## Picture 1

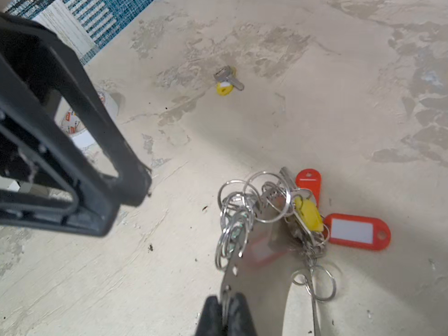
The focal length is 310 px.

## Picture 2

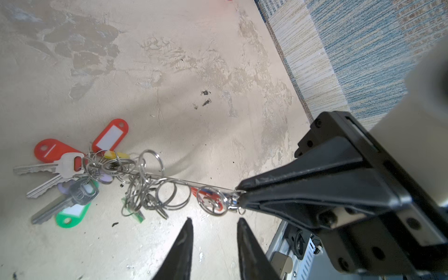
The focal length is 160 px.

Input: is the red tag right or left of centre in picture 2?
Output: left
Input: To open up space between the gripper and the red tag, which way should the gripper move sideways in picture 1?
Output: left
